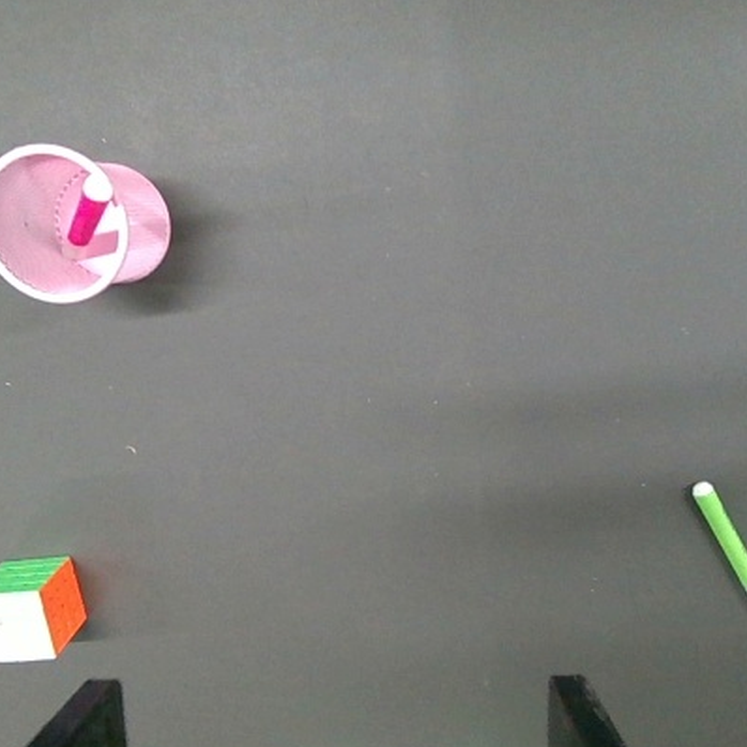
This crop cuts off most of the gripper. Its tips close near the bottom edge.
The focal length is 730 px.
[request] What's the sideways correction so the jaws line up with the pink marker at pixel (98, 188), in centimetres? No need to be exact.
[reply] 15 centimetres to the left.
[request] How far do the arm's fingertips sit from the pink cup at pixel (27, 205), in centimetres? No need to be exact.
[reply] 44 centimetres.
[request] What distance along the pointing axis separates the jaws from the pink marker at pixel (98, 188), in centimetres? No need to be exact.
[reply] 26 centimetres.
